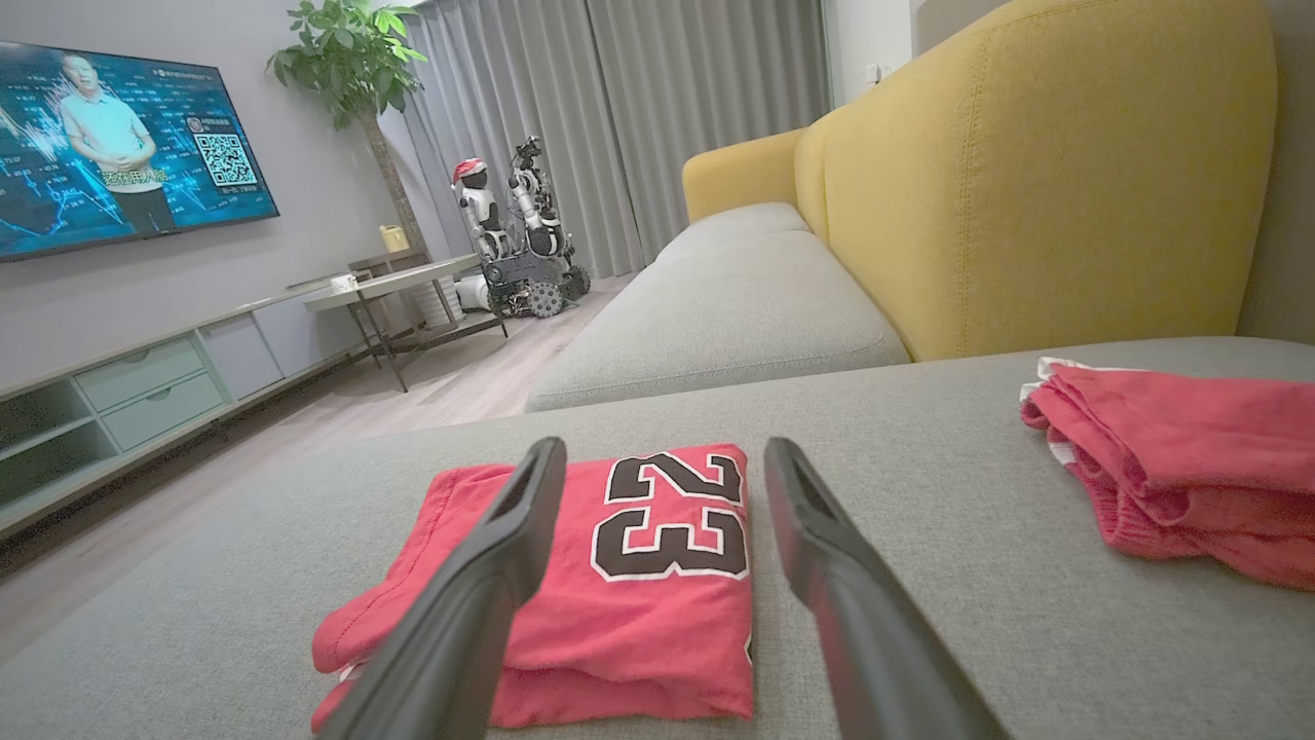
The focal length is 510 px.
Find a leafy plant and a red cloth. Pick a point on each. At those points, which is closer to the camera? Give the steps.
Leafy plant: pixel (349, 58), depth ≈ 273.8 cm
Red cloth: pixel (1194, 448), depth ≈ 19.7 cm
Comparison: 19.7 < 273.8
Closer to the camera: red cloth
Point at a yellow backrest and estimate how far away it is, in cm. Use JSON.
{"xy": [1034, 198], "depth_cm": 49.2}
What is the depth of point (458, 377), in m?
2.196
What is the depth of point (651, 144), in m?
3.459
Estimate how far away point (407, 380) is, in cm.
235.5
